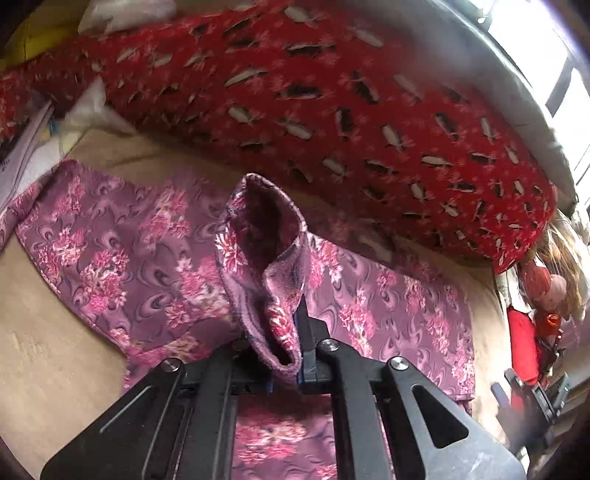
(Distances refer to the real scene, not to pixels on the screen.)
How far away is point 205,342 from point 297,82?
25.9cm

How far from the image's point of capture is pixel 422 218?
30.5cm

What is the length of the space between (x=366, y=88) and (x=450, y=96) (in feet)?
0.329

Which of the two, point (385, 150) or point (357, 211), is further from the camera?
point (357, 211)

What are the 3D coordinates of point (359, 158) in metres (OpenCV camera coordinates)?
(0.091, -0.104, 0.256)

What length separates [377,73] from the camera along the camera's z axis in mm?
165

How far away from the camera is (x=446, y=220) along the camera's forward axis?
0.292 meters

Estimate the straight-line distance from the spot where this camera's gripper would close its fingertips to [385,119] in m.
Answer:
0.214

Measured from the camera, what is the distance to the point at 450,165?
0.222m

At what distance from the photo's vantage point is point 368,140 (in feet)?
0.760

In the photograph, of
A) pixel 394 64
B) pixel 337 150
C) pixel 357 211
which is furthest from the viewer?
pixel 357 211

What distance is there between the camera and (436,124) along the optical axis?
0.617 feet

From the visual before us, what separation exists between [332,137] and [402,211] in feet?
0.510

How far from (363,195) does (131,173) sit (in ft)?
1.068

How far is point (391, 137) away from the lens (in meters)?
0.220

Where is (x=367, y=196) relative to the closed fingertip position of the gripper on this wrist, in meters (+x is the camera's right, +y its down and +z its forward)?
(0.115, -0.101, 0.170)

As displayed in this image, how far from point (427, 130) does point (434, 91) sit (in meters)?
0.050

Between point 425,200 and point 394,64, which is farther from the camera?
point 425,200

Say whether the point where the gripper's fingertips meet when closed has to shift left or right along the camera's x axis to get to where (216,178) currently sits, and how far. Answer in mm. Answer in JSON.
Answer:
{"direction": "left", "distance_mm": 95}

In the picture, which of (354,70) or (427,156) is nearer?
(354,70)

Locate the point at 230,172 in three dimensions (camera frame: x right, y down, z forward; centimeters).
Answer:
(-7.8, -10.0, 30.5)

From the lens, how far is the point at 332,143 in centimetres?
24.9

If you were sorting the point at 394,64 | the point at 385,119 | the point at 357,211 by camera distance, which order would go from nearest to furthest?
the point at 394,64, the point at 385,119, the point at 357,211

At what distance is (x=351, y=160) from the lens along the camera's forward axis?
260mm

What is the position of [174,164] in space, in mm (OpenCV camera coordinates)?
(-157, -112, 280)

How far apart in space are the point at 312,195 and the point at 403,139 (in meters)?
0.150
